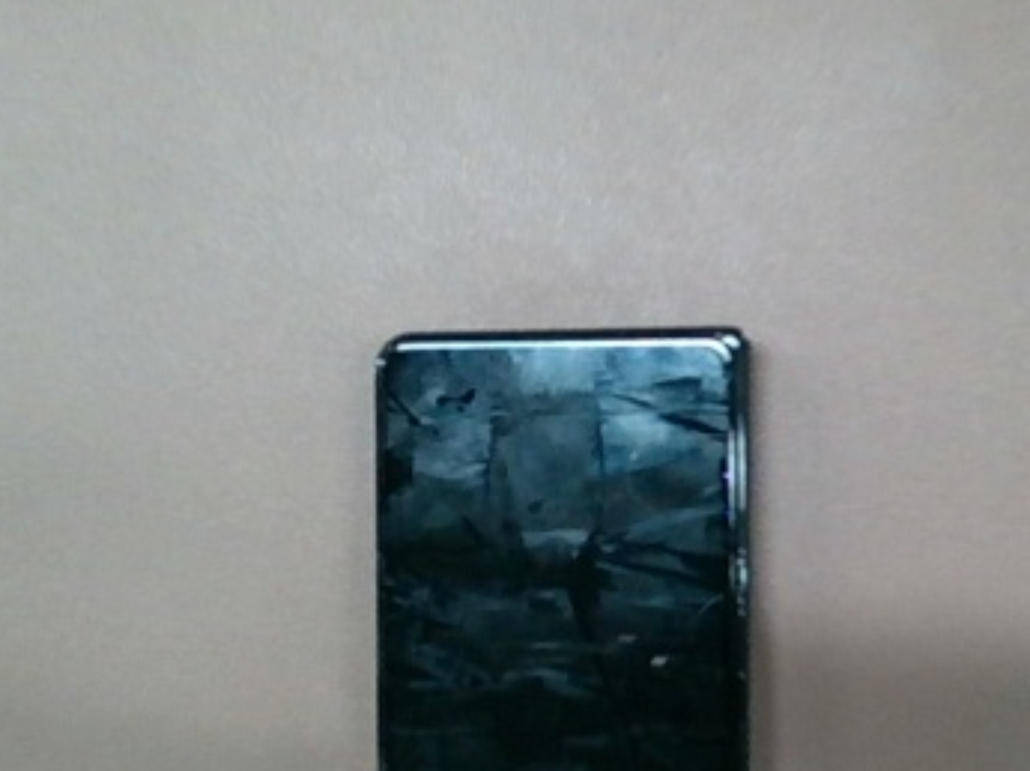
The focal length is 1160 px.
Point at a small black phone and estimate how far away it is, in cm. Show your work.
Location: (562, 470)
Edges: (380, 745), (747, 745)
Apparent span = 747 - 380 = 367 px
True span ≈ 7.0 cm
Distance = focal length · true span / apparent span = 1160 · 7.0 / 367 = 22.1 cm
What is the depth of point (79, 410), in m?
0.242
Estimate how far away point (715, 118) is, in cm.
22.5
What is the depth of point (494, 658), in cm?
21.7
